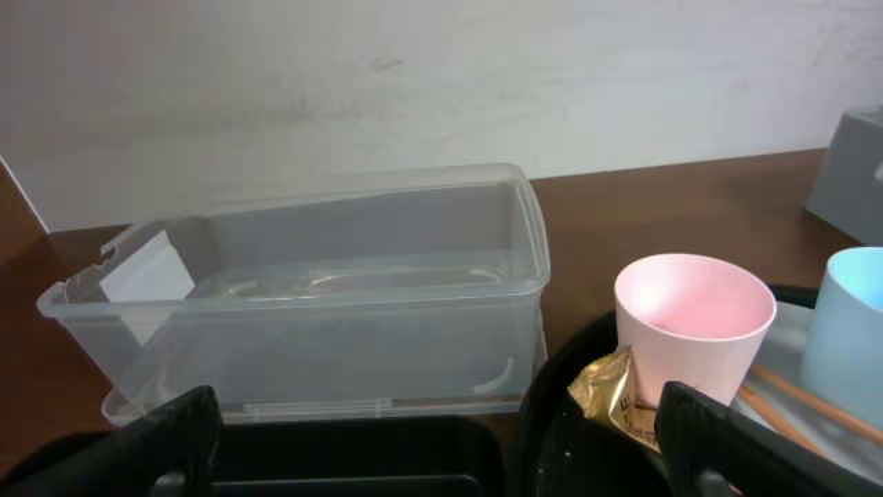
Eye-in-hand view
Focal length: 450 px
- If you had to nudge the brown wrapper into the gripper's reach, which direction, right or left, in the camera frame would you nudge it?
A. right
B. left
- B. left
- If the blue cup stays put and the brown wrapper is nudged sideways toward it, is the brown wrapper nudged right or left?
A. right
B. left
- A. right
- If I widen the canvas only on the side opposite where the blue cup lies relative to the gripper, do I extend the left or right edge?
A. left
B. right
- A. left
